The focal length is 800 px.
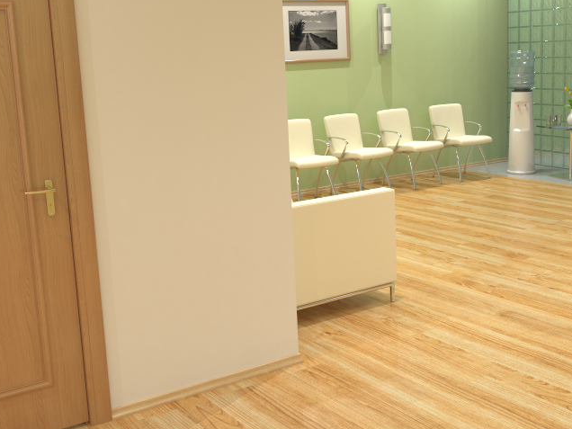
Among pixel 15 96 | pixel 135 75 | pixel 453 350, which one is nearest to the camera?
pixel 15 96

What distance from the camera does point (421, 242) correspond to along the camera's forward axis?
6.65 metres

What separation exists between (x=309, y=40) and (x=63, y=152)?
229 inches

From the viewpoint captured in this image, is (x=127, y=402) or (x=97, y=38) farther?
(x=127, y=402)

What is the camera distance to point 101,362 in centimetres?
363

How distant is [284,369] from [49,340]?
1239 mm

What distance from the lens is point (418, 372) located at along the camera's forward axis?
403cm

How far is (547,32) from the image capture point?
9931mm

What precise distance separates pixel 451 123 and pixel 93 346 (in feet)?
23.4

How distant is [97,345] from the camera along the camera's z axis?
11.8 feet

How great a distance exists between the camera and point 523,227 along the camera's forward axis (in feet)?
22.9

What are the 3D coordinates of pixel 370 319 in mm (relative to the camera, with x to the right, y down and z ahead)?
(517, 638, 4849)

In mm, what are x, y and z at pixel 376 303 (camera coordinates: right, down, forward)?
(584, 573, 5142)

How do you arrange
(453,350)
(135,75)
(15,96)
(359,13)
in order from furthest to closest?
(359,13), (453,350), (135,75), (15,96)

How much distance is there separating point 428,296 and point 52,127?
9.23 ft

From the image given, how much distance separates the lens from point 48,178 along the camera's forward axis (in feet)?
11.2

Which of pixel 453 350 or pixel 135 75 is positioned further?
pixel 453 350

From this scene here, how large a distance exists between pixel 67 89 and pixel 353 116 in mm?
6047

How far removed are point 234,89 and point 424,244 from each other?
322 cm

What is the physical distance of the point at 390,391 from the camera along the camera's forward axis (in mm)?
3836

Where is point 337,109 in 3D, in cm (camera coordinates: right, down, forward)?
(60, -122, 919)

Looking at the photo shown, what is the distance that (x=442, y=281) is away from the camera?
553 cm

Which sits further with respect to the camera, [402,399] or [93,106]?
[402,399]
